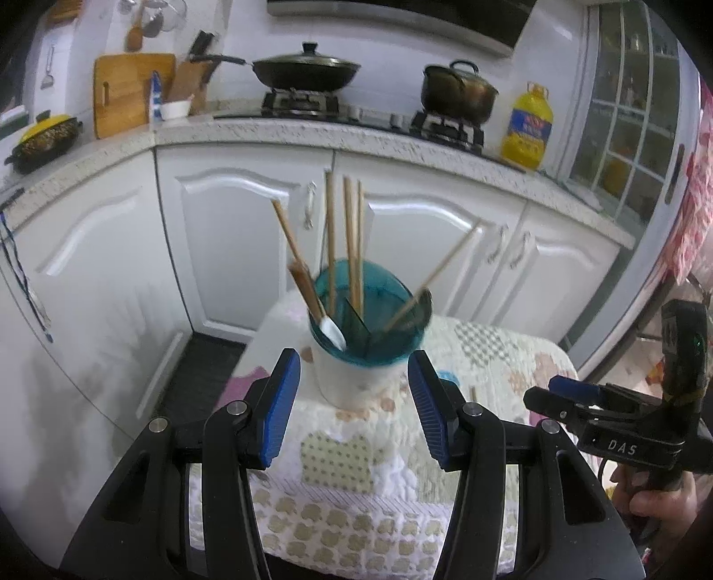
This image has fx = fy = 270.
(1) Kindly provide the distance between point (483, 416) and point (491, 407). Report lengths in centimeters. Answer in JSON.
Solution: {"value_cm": 32.8}
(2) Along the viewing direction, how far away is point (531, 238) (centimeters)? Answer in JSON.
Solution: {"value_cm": 56.5}
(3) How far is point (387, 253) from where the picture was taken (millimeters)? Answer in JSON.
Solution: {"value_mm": 628}
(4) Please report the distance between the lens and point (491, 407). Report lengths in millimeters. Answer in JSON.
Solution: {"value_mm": 331}
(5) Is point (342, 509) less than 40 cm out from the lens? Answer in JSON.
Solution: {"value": true}
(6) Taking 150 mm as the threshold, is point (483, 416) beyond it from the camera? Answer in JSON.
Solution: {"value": false}
